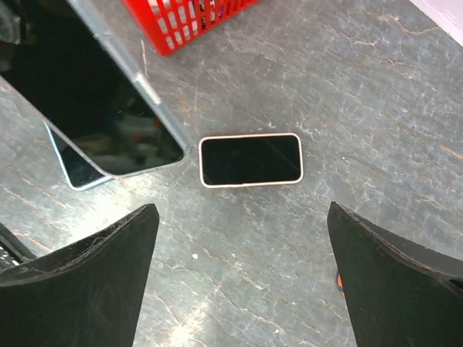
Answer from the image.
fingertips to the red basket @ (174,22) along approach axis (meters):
0.345
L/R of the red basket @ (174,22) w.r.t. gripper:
left
